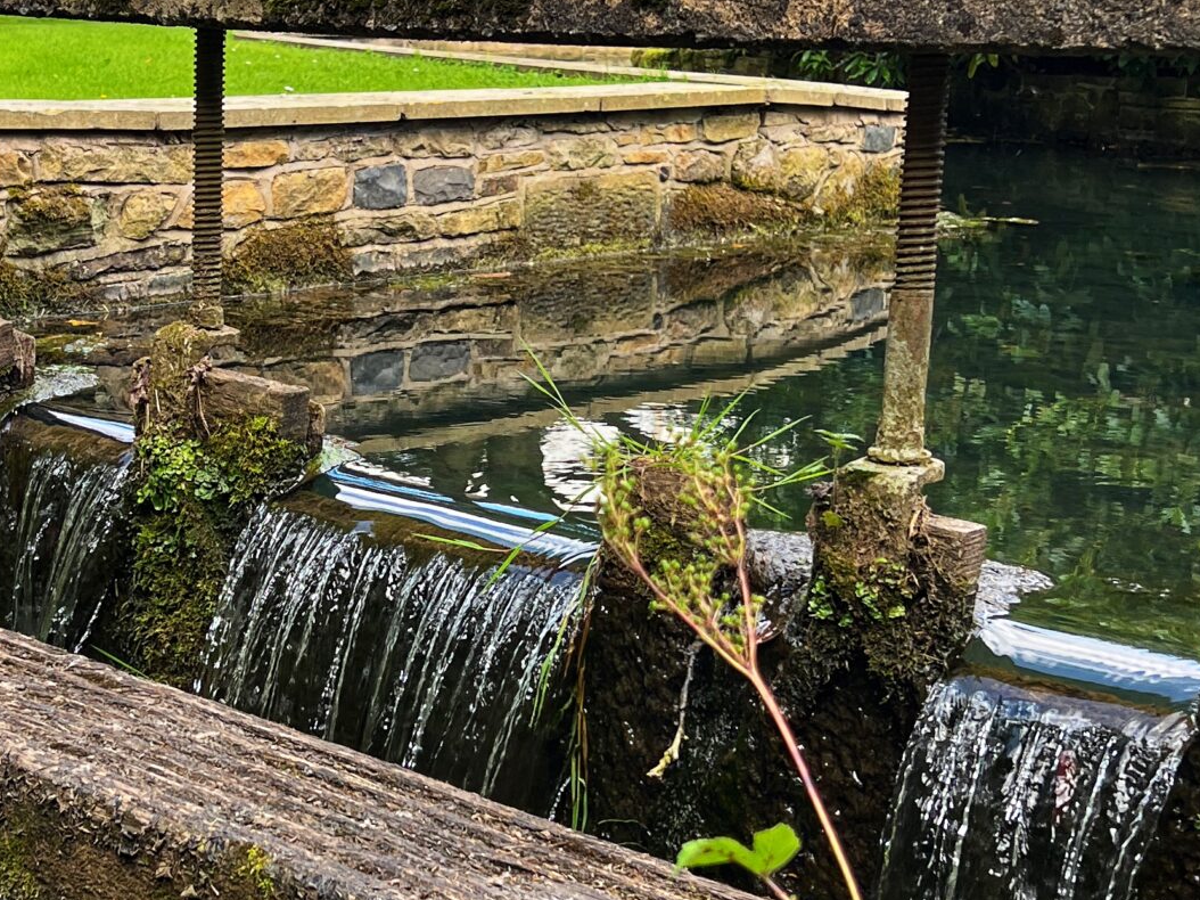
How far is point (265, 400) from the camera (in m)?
4.680
